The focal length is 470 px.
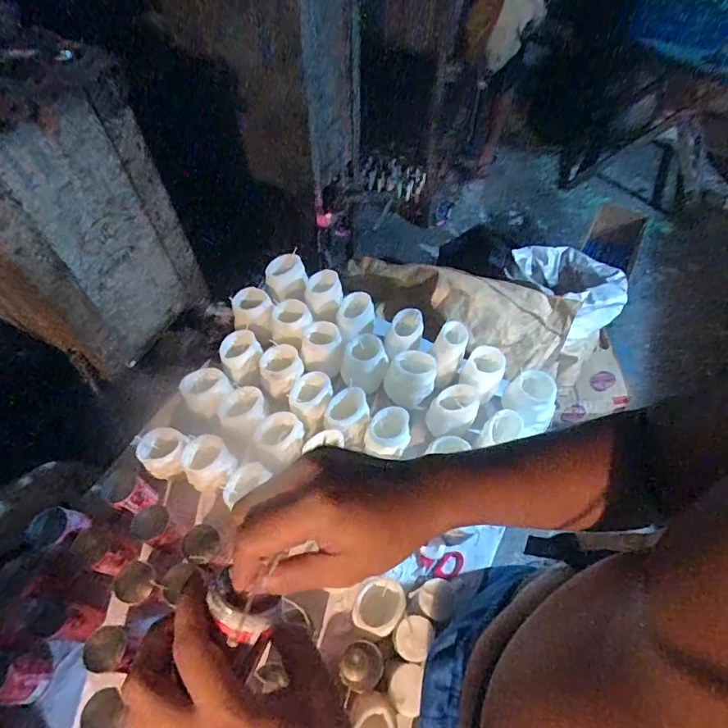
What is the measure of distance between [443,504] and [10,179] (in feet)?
1.932

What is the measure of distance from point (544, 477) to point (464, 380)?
45.2 cm

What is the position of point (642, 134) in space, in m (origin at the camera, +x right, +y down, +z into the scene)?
(1.397, -1.155, 2.347)

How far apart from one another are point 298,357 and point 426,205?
1590 millimetres

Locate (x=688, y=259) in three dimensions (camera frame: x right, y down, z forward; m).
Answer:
(1.432, -0.462, 2.064)

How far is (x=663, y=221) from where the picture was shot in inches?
80.15

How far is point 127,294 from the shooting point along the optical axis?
752 millimetres

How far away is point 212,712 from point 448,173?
205.1 cm

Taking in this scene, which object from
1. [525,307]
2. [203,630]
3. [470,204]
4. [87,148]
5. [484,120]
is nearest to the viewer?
[203,630]

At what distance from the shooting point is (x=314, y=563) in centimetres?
29.0

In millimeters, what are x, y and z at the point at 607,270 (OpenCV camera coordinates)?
(693, -267, 1332)

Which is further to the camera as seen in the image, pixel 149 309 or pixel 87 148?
pixel 149 309

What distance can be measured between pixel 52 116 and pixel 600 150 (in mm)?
2366

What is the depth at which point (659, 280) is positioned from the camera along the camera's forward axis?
2.040 meters

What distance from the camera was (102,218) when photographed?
654mm

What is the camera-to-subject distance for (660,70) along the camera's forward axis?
87.76 inches

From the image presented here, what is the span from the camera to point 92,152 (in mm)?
605

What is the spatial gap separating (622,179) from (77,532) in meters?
2.727

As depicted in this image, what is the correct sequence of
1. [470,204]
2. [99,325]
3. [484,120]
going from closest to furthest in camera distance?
[99,325] → [484,120] → [470,204]

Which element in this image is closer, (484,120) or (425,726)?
(425,726)

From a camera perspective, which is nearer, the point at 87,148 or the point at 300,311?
the point at 87,148

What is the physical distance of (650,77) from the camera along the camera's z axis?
2.146 meters

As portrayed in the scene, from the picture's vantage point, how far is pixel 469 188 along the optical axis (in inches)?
81.62
